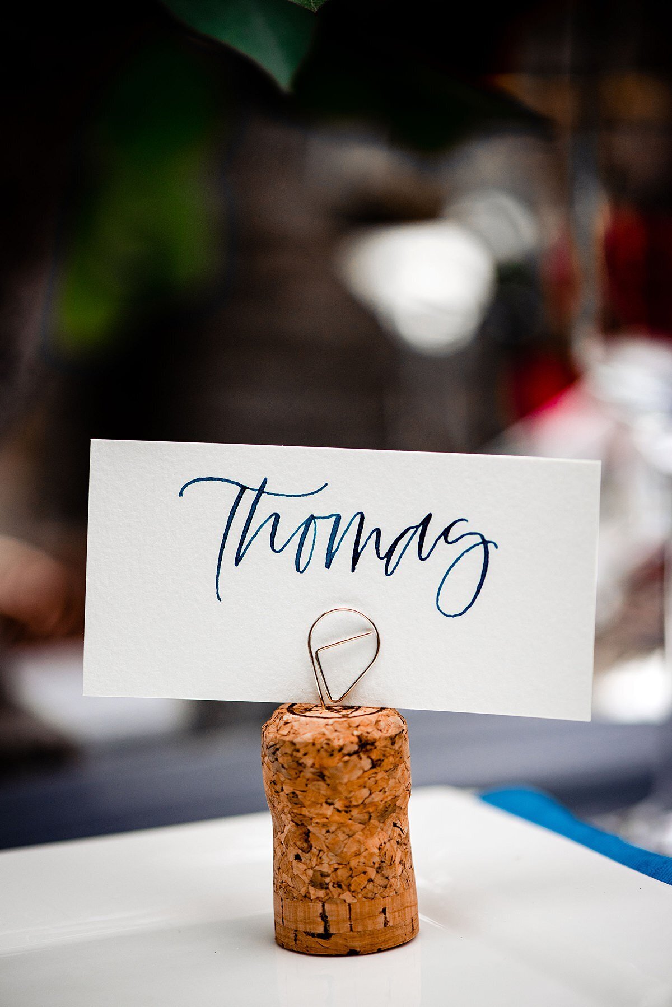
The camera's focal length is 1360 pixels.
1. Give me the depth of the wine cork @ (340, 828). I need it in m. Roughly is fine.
0.24 m
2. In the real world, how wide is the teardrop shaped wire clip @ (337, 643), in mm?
12 mm
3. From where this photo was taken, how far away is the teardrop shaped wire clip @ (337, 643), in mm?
248 mm
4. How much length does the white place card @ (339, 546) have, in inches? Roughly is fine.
4 in
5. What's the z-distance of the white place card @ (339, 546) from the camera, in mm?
251 mm
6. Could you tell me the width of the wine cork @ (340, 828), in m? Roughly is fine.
0.02 m
